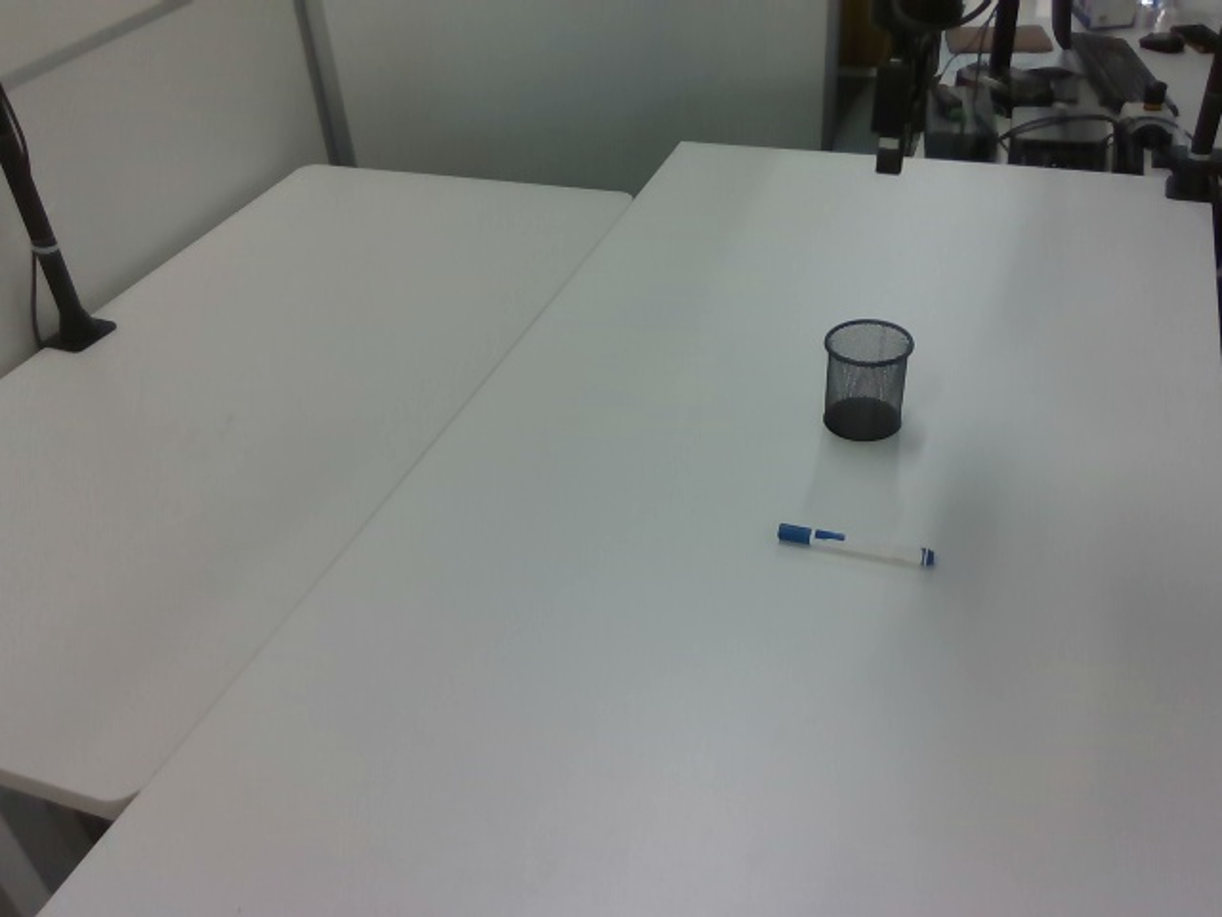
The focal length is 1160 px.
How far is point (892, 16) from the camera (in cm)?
93.6
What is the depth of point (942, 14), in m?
0.93
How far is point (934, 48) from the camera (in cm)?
98.1
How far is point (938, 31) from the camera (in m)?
0.94
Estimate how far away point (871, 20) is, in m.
0.96
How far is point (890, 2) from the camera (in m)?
0.93
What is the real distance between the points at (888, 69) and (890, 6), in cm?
5.1
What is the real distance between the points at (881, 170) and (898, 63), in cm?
10.1
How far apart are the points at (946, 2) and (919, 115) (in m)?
0.14
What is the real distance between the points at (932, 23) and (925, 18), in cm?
0.8
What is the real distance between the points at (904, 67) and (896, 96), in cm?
2.3
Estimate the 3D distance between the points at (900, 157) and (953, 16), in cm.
11.7
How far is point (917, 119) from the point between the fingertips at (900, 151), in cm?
4.6
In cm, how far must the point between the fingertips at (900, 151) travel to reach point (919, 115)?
4.7
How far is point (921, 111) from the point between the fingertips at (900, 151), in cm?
4.9
